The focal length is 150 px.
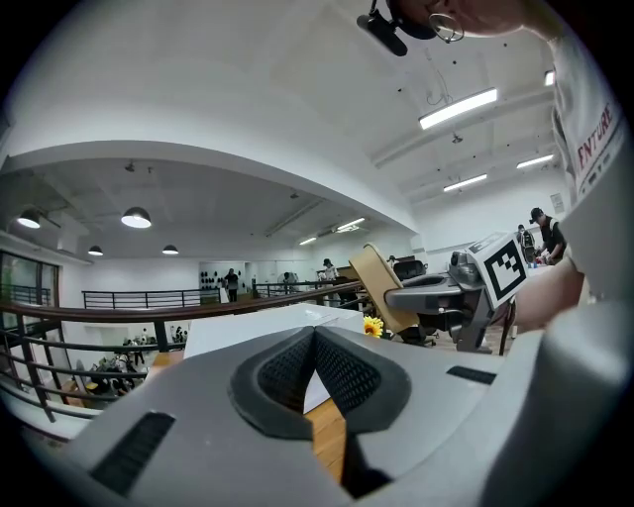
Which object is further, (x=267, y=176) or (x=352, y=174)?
(x=352, y=174)

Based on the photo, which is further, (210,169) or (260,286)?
(260,286)

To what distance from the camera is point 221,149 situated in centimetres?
89.1

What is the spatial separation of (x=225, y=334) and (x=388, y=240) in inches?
218.62

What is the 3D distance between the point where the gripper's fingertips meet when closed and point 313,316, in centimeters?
31.8

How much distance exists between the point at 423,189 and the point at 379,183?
6.530 feet

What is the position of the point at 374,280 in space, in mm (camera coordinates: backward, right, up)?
(-209, 87, -39)

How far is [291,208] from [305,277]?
104.07 inches

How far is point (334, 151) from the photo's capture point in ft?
6.35

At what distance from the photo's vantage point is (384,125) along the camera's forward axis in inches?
80.69

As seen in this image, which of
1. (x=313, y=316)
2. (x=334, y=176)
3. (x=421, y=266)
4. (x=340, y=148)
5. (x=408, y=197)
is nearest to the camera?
(x=313, y=316)

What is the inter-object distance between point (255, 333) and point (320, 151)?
6.819 feet

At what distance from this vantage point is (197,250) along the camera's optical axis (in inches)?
164.41

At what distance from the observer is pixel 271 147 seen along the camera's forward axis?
3.974ft

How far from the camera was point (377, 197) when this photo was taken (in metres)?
2.55

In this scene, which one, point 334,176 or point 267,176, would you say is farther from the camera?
point 334,176

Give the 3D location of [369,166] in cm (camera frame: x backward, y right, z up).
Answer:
(-266.9, 109.7, 176.2)

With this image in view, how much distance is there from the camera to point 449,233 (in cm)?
379.4

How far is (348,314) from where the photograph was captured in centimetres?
40.0

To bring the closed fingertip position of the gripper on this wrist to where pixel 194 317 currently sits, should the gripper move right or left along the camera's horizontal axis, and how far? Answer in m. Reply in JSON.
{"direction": "left", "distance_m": 0.642}

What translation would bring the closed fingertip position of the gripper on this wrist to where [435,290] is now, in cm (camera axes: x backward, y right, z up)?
(-4.3, 14.0, 0.8)

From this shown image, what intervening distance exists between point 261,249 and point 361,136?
4700mm

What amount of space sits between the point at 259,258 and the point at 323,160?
4.45m

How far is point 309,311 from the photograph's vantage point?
0.46 m

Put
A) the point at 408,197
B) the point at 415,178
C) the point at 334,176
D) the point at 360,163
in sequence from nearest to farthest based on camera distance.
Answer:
the point at 334,176, the point at 360,163, the point at 415,178, the point at 408,197

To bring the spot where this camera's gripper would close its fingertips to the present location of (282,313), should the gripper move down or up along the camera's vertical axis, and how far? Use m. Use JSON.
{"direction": "down", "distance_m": 0.135}

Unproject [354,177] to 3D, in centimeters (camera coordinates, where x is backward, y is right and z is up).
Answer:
(-210.7, 59.1, 117.1)
